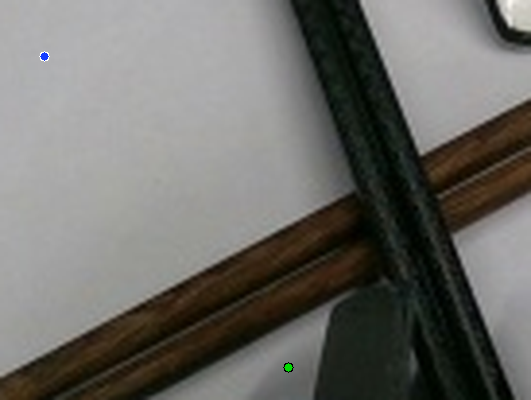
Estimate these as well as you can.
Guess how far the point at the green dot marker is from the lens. 115 mm
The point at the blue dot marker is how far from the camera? 147 mm
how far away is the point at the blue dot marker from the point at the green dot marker 67 mm
